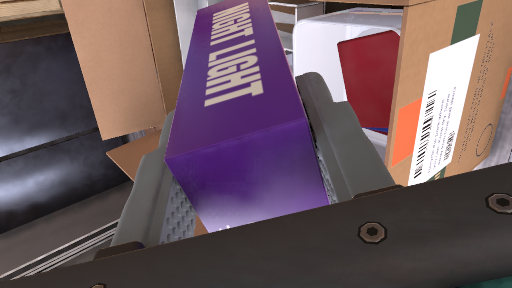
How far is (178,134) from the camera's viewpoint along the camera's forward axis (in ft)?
0.370

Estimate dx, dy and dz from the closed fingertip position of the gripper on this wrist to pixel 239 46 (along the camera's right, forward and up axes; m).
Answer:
(-0.004, 0.003, 0.028)

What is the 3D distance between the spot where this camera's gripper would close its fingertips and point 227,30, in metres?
0.050

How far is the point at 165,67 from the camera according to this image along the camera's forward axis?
705 millimetres

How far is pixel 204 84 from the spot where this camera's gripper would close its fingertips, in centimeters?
2.5

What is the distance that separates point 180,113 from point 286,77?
0.039m

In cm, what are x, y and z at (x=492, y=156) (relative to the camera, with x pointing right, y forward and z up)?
(37.7, 56.4, -2.0)

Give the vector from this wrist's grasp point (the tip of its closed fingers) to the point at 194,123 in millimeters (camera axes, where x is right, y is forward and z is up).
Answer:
(-16, -37, -7)

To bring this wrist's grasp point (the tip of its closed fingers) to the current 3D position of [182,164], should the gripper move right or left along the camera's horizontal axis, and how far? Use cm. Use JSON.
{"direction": "left", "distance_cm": 1.8}

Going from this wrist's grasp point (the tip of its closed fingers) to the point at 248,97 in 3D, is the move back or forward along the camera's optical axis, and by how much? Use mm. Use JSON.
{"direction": "back", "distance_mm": 34}

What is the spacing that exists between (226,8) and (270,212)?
0.135m

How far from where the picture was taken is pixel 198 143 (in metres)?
0.105

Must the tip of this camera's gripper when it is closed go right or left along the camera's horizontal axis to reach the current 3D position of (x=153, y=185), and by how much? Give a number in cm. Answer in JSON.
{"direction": "left", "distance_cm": 2.8}

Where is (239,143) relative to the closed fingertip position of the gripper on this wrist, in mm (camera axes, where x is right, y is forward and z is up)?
(-1, -49, -14)

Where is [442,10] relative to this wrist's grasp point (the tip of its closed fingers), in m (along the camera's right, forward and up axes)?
(0.169, 0.162, 0.104)

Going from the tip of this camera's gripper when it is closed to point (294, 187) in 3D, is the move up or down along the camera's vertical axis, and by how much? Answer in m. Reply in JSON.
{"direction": "down", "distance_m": 0.028}

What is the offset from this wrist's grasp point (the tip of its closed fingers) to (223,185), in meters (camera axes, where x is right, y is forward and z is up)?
(-0.007, -0.040, -0.027)

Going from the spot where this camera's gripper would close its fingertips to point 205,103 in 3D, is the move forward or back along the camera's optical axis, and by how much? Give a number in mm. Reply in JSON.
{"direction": "back", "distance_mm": 29}

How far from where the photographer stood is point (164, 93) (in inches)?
28.45

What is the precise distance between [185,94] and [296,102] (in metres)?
0.048
